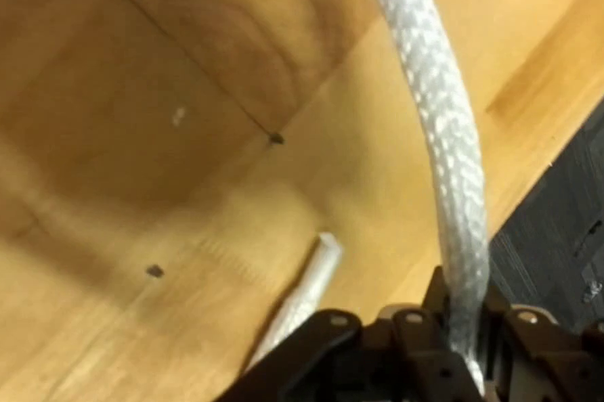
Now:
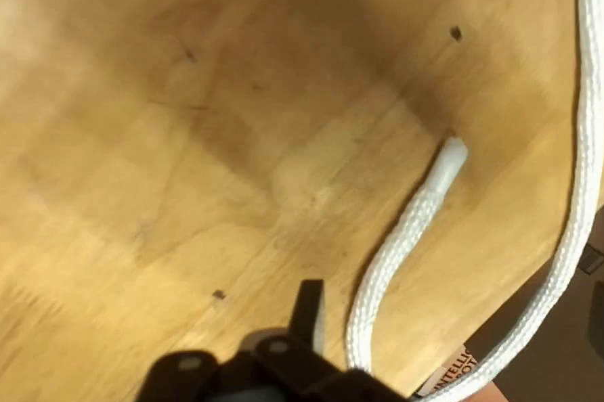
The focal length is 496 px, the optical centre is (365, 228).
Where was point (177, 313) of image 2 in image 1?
out of view
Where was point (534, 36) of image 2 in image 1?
[263, 247]
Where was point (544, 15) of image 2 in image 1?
[270, 226]
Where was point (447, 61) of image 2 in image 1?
[151, 296]
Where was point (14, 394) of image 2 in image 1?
out of view
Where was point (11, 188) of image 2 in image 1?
out of view
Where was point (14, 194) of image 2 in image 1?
out of view
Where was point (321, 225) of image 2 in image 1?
out of view
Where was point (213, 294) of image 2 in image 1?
out of view
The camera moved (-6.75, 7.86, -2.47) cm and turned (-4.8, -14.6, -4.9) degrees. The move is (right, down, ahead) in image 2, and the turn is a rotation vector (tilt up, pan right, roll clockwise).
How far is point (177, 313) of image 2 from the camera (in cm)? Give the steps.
Same point in image 1: out of view, so can't triangulate
Estimated depth ≈ 23.5 cm
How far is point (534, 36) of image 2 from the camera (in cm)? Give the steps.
Same point in image 1: (263, 247)
Lens distortion: small
Without the rotation = (263, 247) rotated by (4.8, 14.6, 4.9) degrees = (391, 202)
Parallax in y = 202 - 36 = 166 px
Pixels from centre = 202 - 228 = -26 px
Depth = (focal length × move down - pixels from centre × move ahead) / parallax = (496 × 7.86 - (-26) × (-2.47)) / 166 = (3898.56 - 64.22) / 166 = 3834.34 / 166 = 23.1 cm
